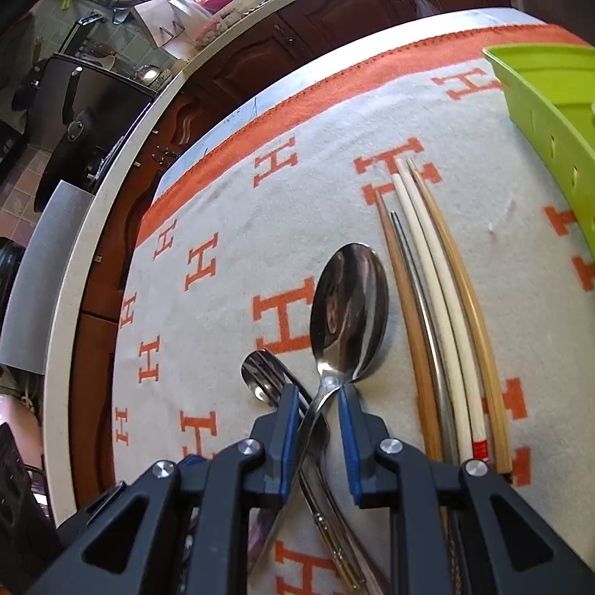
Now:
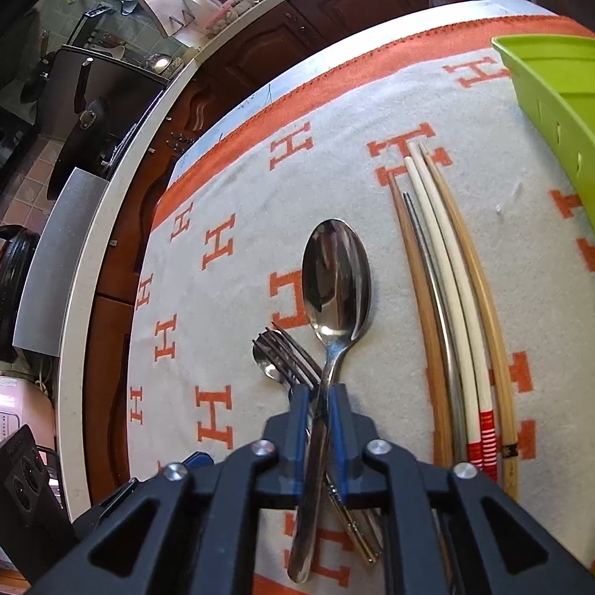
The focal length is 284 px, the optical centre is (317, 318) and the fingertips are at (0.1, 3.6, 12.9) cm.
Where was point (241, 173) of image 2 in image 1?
[225, 189]
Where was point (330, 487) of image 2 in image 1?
[316, 516]
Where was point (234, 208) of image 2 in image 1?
[217, 226]
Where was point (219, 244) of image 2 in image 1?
[202, 264]
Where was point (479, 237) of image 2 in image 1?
[470, 258]
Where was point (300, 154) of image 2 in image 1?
[284, 171]
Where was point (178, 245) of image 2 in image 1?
[162, 264]
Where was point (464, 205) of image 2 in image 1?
[455, 225]
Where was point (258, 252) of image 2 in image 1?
[241, 273]
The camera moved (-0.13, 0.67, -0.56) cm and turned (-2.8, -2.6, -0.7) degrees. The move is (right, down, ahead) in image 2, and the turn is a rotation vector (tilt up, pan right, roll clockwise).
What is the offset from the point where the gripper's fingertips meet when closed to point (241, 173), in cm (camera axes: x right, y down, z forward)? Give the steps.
Match in image 1: (225, 189)
Lens distortion: too large to triangulate
Depth: about 25.1 cm
Right of the camera: about -7.6 cm
Down from the camera: about -14.7 cm
From the fingertips = (right, down, depth) - fingertips = (-7.6, -14.7, 25.1) - (0.1, 3.6, 12.9) = (-7.7, -18.3, 12.2) cm
Would closing now pinch that exact spot? no
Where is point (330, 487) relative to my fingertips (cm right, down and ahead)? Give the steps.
Match in image 1: (316, 516)
Lens distortion: too large to triangulate
Depth: about 12.3 cm
Right of the camera: about 0.6 cm
Down from the camera: about 8.4 cm
From the fingertips = (right, down, depth) - fingertips = (0.6, 8.4, 12.3) - (0.1, 3.6, 12.9) = (0.5, 4.8, -0.6) cm
Would closing now pinch that exact spot? no
